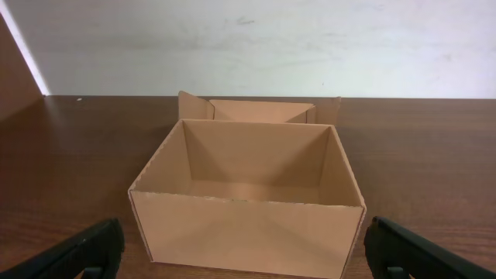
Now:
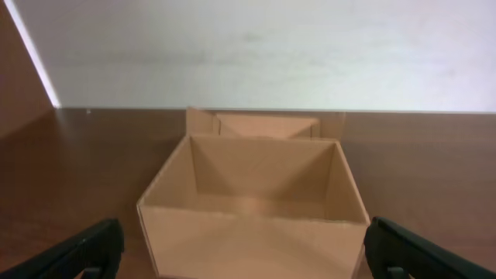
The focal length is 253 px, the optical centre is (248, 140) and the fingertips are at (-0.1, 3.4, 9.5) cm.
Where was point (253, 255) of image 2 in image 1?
[247, 240]
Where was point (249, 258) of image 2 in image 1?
[244, 243]
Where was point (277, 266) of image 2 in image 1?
[271, 252]
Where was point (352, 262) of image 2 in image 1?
[346, 249]
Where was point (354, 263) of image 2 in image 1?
[348, 251]
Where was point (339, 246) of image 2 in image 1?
[334, 231]
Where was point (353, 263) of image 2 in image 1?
[347, 251]
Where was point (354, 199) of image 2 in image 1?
[349, 183]
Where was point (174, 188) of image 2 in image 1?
[167, 174]
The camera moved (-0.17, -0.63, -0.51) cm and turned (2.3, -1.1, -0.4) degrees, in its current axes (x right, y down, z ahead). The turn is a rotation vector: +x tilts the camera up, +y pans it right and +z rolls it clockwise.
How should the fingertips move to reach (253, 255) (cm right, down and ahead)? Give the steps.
In image 1: (247, 240)
Lens distortion: small
With the camera's turn undone = (247, 240) rotated by (-2.3, 1.1, 0.4) degrees = (251, 252)
Parallax in y = 252 − 255 = -3 px, too small to triangulate
Estimated depth ≈ 22.9 cm
Right of the camera = (x − centre x) × depth ÷ focal length = (253 − 248) × 22.9 ÷ 253 = 0.5 cm
Down from the camera = (y − centre y) × depth ÷ focal length = (255 − 140) × 22.9 ÷ 253 = 10.4 cm
Offset = (right, down, depth) − fingertips = (0.5, 10.4, 22.9) − (-0.1, 3.4, 9.5) = (0.6, 7.0, 13.4) cm
Between the fingers? no
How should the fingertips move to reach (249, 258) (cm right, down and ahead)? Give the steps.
In image 1: (244, 243)
Lens distortion: small
With the camera's turn undone = (244, 243) rotated by (-2.3, 1.1, 0.4) degrees = (248, 255)
Parallax in y = 255 − 258 = -3 px, too small to triangulate
Estimated depth ≈ 23.2 cm
Right of the camera = (x − centre x) × depth ÷ focal length = (249 − 248) × 23.2 ÷ 253 = 0.1 cm
Down from the camera = (y − centre y) × depth ÷ focal length = (258 − 140) × 23.2 ÷ 253 = 10.8 cm
Offset = (right, down, depth) − fingertips = (0.1, 10.8, 23.2) − (-0.1, 3.4, 9.5) = (0.2, 7.4, 13.7) cm
Between the fingers? no
